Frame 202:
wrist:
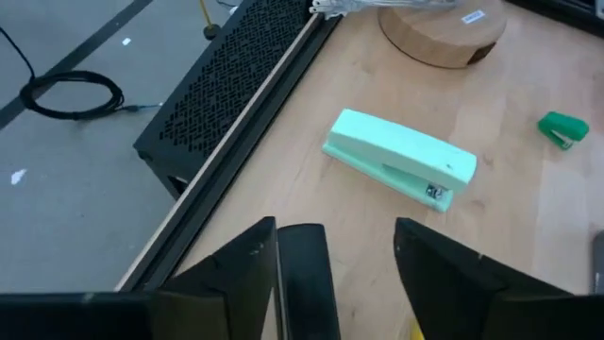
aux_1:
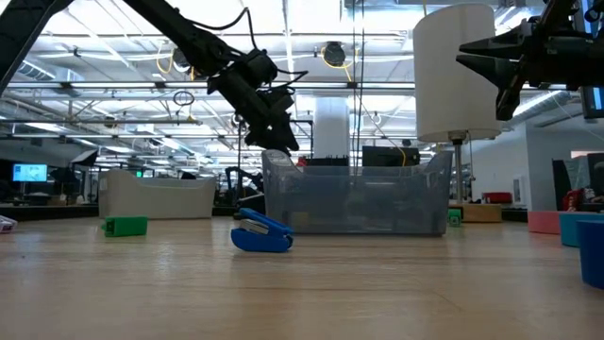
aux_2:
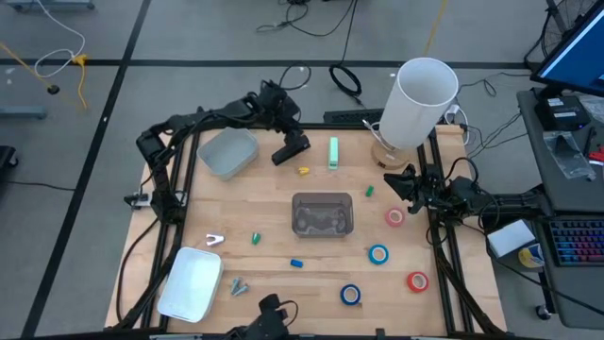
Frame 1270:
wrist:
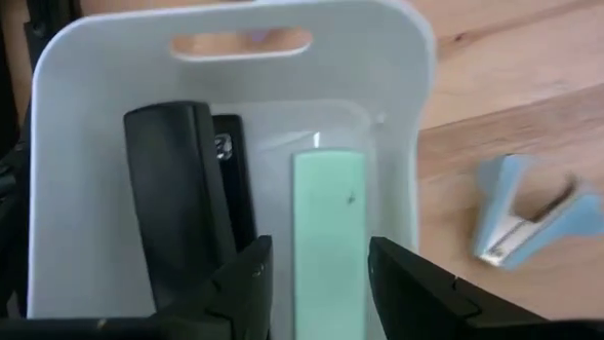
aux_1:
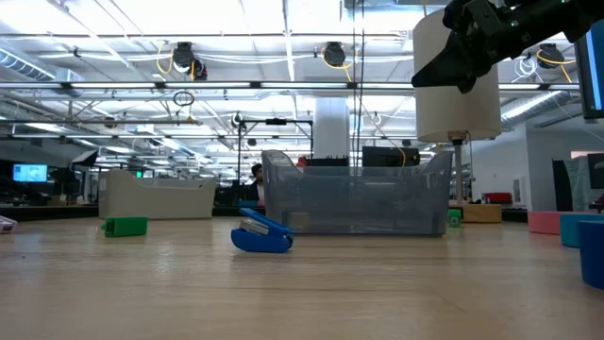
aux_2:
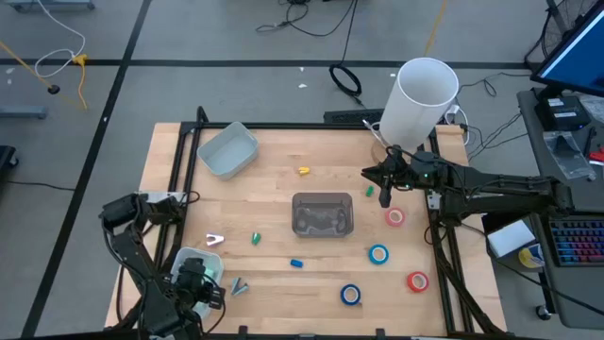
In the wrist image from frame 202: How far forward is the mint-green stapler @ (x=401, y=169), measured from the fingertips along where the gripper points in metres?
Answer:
The mint-green stapler @ (x=401, y=169) lies ahead of the gripper tips, along the gripper axis, by 0.131 metres.
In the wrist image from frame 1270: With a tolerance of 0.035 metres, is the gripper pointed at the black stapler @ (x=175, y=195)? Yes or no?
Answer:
no
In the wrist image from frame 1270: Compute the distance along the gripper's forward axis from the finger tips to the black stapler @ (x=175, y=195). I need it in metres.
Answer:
The forward distance from the fingertips along the gripper's pointing direction to the black stapler @ (x=175, y=195) is 0.028 metres.
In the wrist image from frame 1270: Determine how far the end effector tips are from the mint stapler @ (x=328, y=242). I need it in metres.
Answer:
The mint stapler @ (x=328, y=242) sits 0.026 metres from the gripper's fingertips.
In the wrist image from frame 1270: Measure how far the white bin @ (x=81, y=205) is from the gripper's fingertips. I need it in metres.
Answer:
The straight-line distance between the gripper tips and the white bin @ (x=81, y=205) is 0.098 metres.
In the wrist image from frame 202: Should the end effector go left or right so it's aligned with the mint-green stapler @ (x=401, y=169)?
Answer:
To reach the mint-green stapler @ (x=401, y=169), the hand has to go right.
